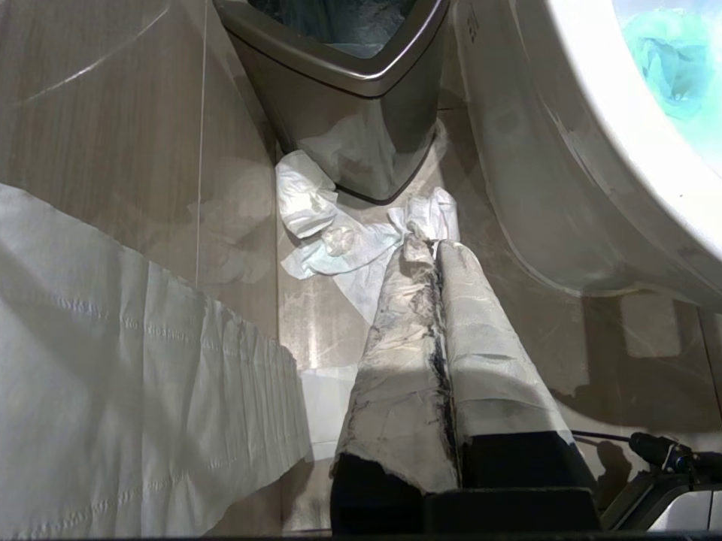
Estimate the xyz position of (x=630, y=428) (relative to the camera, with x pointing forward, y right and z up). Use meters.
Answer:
(0.629, 0.362, -0.212)

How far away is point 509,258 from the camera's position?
28.30 inches

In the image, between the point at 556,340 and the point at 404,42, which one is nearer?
the point at 404,42

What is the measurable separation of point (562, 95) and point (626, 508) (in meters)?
0.376

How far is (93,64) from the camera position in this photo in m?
0.334

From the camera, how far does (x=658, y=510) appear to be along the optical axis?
1.299 ft

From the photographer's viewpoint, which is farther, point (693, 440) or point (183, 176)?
point (693, 440)

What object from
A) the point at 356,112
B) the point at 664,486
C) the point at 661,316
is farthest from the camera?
the point at 661,316

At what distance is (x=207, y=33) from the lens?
539 mm

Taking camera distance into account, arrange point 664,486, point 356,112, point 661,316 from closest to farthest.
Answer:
1. point 664,486
2. point 356,112
3. point 661,316

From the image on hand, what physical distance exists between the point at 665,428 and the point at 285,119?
0.651m

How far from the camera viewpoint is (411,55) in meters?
0.496

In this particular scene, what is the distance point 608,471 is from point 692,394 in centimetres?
16.0

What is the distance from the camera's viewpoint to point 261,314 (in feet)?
2.091

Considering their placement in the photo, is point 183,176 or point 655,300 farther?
point 655,300

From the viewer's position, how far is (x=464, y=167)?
773mm

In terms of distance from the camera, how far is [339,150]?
2.101 ft

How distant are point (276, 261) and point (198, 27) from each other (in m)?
0.317

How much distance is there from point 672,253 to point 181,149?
40.0 cm

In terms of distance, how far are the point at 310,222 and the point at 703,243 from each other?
21.29 inches

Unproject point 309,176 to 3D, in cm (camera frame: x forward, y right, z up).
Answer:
(73.4, -7.5, 13.9)

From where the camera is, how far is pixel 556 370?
0.660m

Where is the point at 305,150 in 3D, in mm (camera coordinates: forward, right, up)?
(713, -78, 172)
